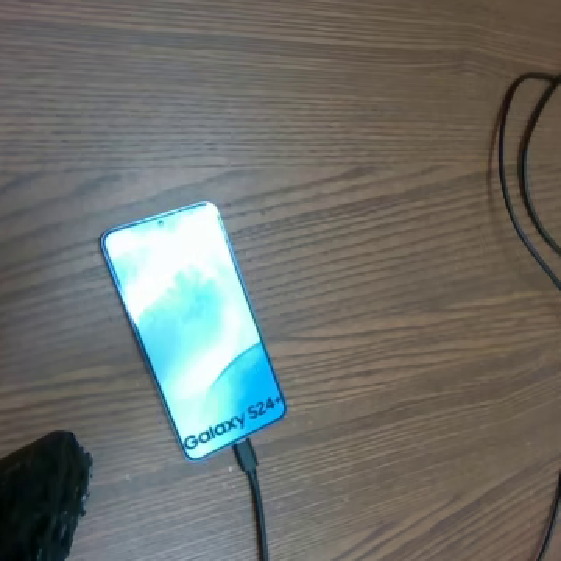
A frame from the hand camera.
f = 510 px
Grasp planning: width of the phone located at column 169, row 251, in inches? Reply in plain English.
For the phone located at column 169, row 251, the width is 2.9 in.
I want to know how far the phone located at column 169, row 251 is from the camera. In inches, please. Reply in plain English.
The phone located at column 169, row 251 lies at roughly 12.6 in from the camera.
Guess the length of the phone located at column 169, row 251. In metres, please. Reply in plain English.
The overall length of the phone located at column 169, row 251 works out to 0.155 m.
